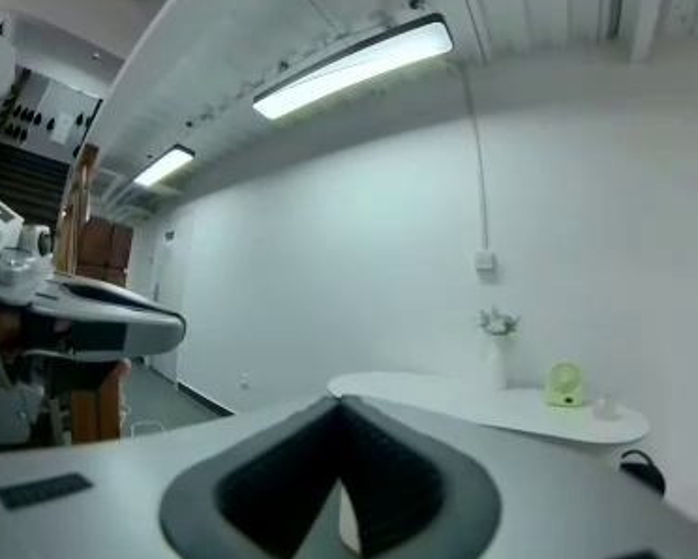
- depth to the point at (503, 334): 46.4 in
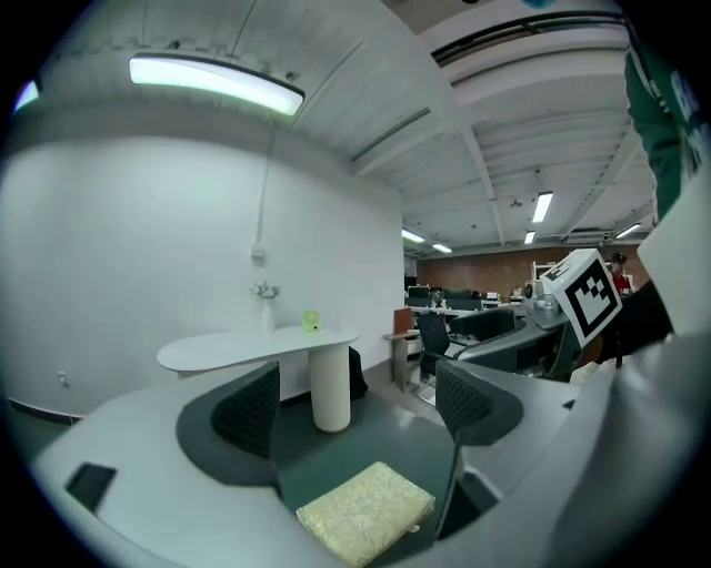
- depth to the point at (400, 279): 99.2 in
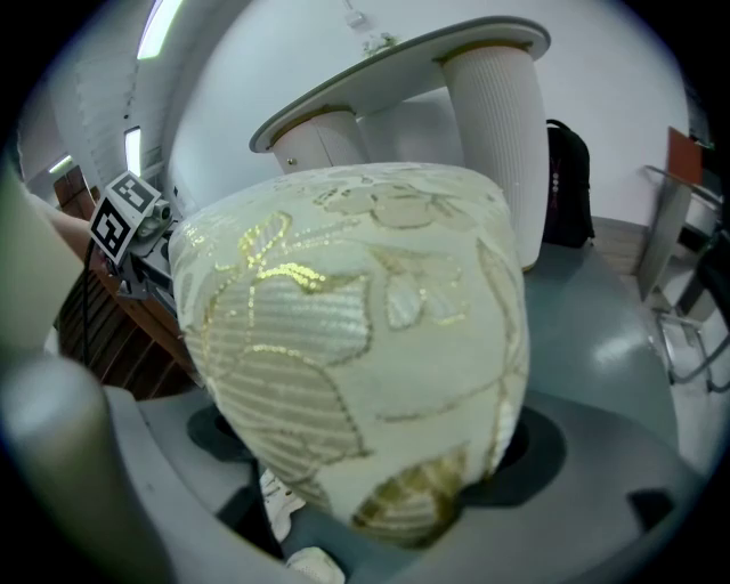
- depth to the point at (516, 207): 19.8 in
